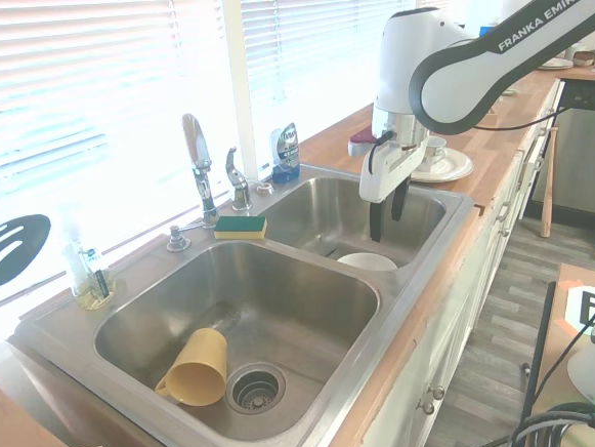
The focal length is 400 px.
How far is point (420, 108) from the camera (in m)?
0.503
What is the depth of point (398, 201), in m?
0.761
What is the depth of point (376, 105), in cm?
62.3
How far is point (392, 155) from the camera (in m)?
0.614
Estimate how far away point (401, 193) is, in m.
0.750
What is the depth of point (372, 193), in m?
0.618
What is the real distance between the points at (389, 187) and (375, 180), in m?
0.047
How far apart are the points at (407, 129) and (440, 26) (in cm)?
14.0
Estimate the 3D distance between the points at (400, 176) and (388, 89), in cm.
14.6
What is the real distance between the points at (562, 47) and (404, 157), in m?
0.275
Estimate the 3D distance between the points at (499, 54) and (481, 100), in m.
0.049
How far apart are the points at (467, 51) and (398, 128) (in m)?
0.164
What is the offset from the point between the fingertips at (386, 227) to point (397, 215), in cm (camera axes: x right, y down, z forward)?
2.6, -2.3, 2.3
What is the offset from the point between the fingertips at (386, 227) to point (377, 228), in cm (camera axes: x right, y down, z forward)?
-2.5, 0.4, -5.0
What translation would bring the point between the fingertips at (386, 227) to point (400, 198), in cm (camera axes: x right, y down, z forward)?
2.7, -5.4, 0.2
